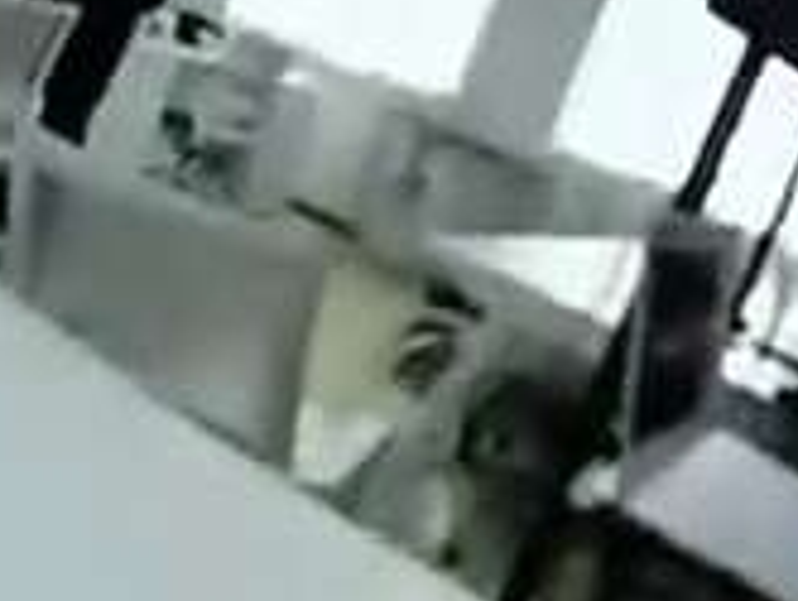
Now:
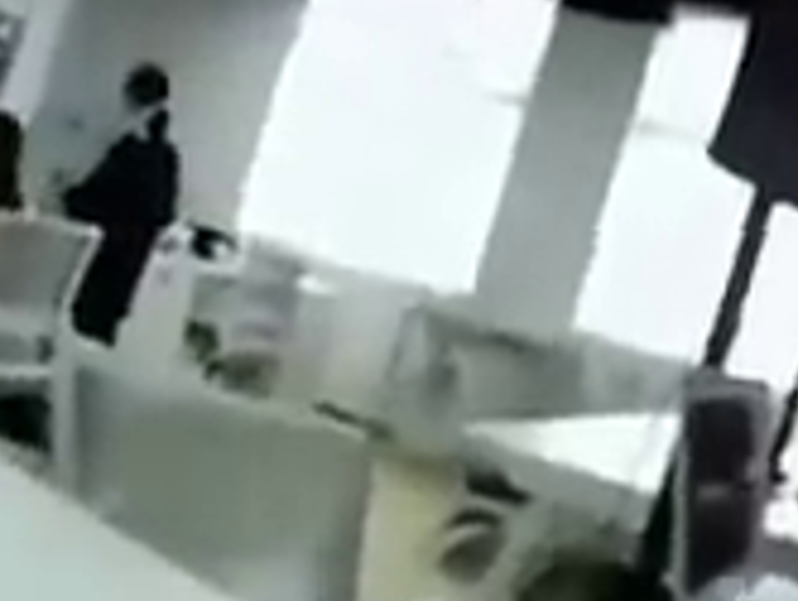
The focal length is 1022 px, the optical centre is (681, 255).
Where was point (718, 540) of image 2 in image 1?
[670, 393]
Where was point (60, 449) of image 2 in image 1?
[16, 243]
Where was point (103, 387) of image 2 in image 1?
[67, 192]
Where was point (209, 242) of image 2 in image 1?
[194, 29]
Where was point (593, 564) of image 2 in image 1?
[544, 390]
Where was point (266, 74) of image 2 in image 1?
out of view
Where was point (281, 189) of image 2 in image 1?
out of view
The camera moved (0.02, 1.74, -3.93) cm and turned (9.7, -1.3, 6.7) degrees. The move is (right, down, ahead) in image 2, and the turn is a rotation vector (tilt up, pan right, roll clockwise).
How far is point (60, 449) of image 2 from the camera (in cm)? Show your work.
Same point in image 1: (16, 243)
Lens distortion: too large to triangulate
Depth ≈ 109.0 cm
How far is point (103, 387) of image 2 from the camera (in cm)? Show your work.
Same point in image 1: (67, 192)
Lens distortion: too large to triangulate
Depth ≈ 107.0 cm
